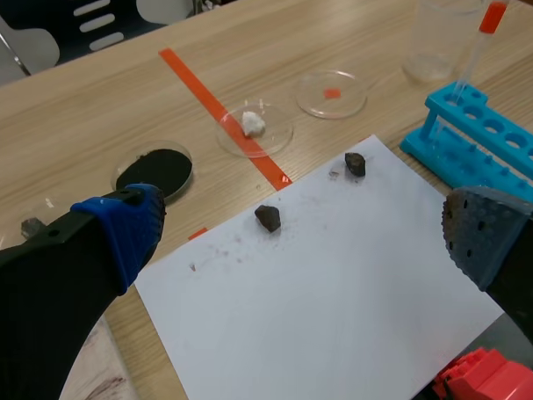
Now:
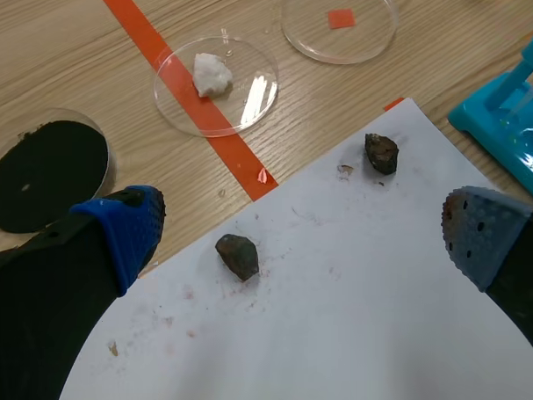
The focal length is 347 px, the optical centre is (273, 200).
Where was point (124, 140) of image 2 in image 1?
[199, 159]
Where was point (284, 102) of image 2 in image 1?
[296, 138]
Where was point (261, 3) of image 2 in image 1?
[282, 85]
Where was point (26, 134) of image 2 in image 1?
[141, 156]
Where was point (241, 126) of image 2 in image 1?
[270, 151]
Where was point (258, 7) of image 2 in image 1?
[281, 88]
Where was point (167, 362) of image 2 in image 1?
[224, 275]
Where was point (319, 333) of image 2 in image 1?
[317, 261]
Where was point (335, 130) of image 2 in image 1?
[328, 153]
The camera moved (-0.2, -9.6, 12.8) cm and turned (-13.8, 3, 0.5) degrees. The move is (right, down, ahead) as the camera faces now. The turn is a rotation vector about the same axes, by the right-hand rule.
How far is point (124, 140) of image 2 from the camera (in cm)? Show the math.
Match in image 1: (199, 159)
Lens distortion: small
Corrected for the turn = (199, 159) rotated by (13.8, -3, -0.5) degrees = (174, 70)
Shift in y = 70 - 140 = -70 px
Pixels from centre = 70 - 200 = -130 px
Depth = (focal length * move down - pixels from centre * move ahead) / shift = (347 * (-9.6) - (-130) * 12.8) / (-70) = (-3331.2 - (-1664)) / (-70) = -1667.2 / (-70) = 23.8 cm
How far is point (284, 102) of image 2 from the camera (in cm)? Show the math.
Match in image 1: (296, 138)
Lens distortion: small
Corrected for the turn = (296, 138) rotated by (13.8, -3, -0.5) degrees = (278, 46)
Shift in y = 46 - 102 = -56 px
Pixels from centre = 46 - 200 = -154 px
Depth = (focal length * move down - pixels from centre * move ahead) / shift = (347 * (-9.6) - (-154) * 12.8) / (-56) = (-3331.2 - (-1971.2)) / (-56) = -1360 / (-56) = 24.3 cm
